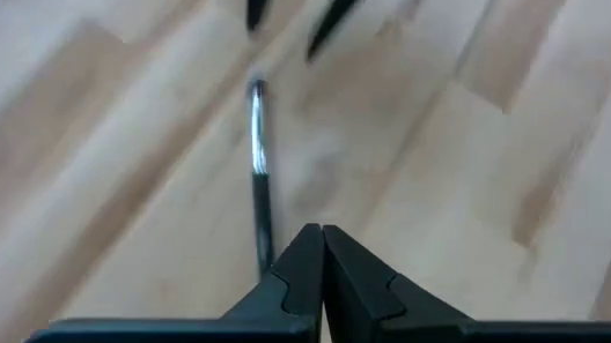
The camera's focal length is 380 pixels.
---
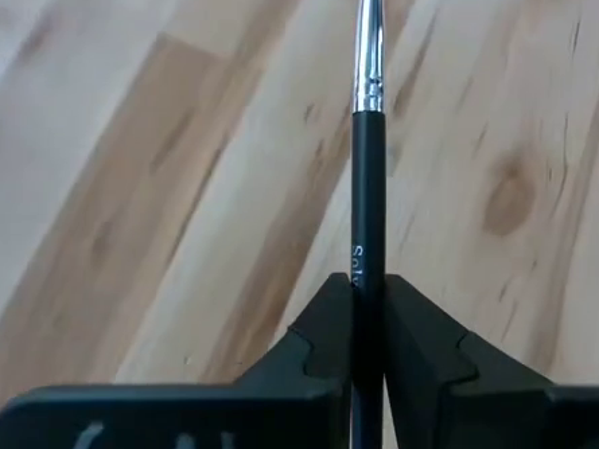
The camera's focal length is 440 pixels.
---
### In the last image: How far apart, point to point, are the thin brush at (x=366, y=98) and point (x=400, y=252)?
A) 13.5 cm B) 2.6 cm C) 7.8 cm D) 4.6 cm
C)

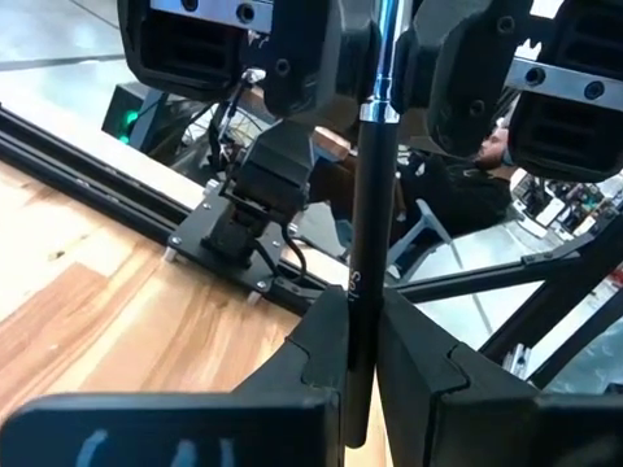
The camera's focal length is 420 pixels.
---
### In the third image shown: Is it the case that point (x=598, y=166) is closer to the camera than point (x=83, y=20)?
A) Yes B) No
A)

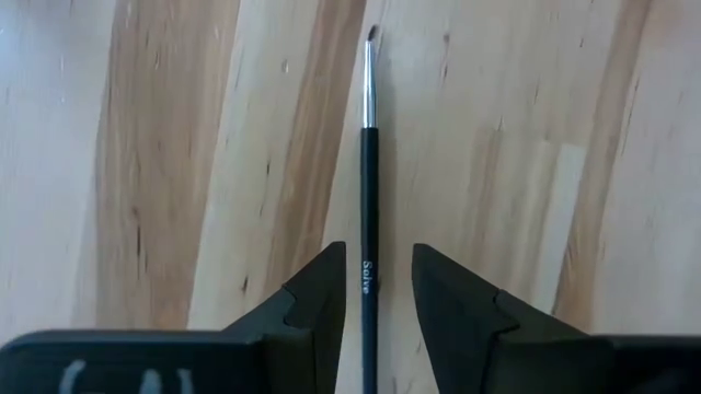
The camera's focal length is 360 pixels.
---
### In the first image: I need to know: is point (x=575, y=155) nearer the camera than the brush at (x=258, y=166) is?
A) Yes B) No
B)

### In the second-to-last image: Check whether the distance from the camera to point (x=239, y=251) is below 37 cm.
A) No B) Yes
A)

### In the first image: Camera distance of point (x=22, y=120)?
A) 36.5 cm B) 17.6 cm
B)

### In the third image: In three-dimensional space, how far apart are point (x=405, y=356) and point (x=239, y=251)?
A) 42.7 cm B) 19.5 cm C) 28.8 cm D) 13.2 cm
A)

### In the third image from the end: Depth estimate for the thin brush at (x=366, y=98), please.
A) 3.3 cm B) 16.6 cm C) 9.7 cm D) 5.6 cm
C)

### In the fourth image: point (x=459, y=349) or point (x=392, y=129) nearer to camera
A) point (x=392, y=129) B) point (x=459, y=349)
B)

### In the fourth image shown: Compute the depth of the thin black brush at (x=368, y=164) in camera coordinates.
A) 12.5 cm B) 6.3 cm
A)

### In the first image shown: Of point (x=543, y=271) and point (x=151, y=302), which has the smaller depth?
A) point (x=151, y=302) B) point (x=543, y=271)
A)

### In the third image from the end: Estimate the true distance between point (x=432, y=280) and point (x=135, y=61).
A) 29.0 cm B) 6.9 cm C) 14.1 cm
C)

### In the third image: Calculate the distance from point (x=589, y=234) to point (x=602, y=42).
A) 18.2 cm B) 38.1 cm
B)

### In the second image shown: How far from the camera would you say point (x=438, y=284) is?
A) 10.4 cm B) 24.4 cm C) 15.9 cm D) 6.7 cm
C)

